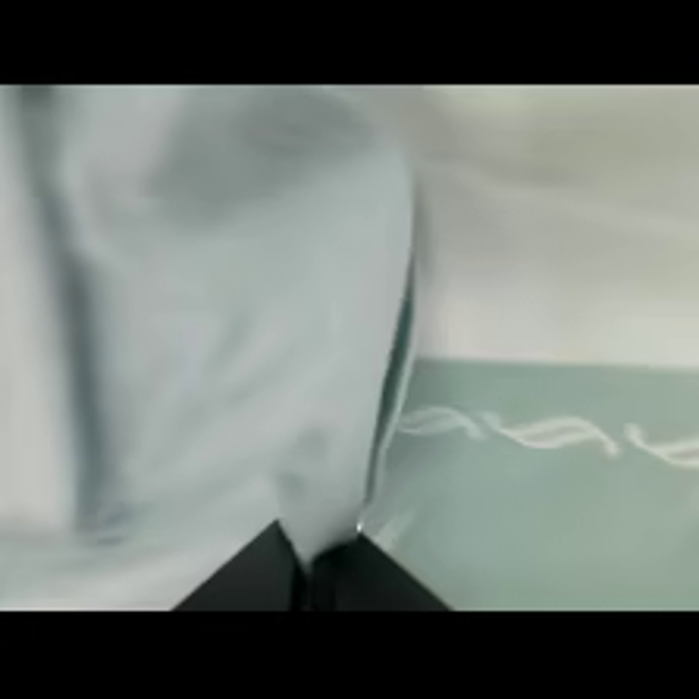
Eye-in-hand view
> Depth reading at the spot at pixel (496,173), in inches? Number only.
6.3
> Straight-line distance, the spot at pixel (377,318) to the spot at pixel (487,543), in inches? Number only.
3.0
> Is the spot at pixel (108,274) less than 7 inches out from the lens? Reply YES or NO.
NO
> Which is closer to where the photo was taken from, the spot at pixel (456,512) or the spot at pixel (465,208)?
spot at pixel (465,208)
> Work out how far the spot at pixel (377,318) is from the camera's viewpoint. Measure in inches. Number only.
7.9
> Give the depth of the spot at pixel (487,543) relative to the camera. Measure in inches. Number only.
8.4
> Please report the distance between the lens and the spot at pixel (597,572). Measure in inches. Number only.
7.9
